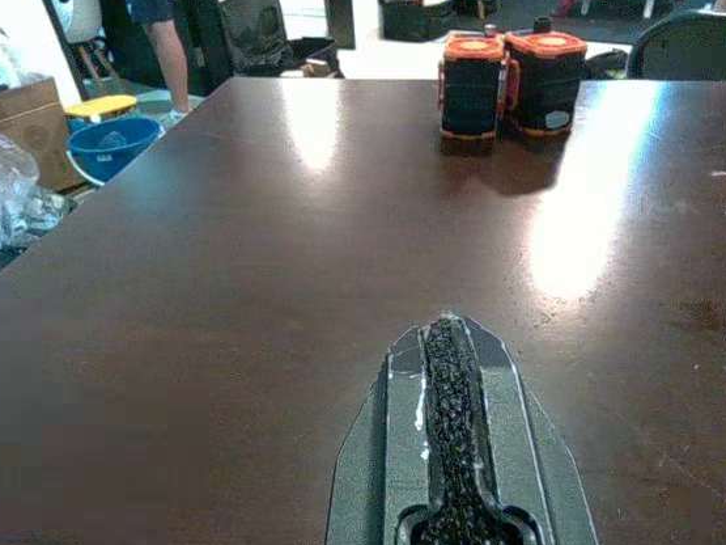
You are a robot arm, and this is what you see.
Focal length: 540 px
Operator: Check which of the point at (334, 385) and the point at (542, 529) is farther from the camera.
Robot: The point at (334, 385)
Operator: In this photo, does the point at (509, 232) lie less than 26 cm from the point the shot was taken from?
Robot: No
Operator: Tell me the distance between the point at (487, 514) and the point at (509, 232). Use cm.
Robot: 33.3 cm
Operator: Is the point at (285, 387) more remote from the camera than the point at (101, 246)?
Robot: No
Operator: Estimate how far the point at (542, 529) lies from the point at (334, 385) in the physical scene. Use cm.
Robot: 21.5 cm
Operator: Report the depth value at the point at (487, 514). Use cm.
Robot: 6.5 cm
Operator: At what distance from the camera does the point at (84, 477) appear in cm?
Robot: 23.4 cm
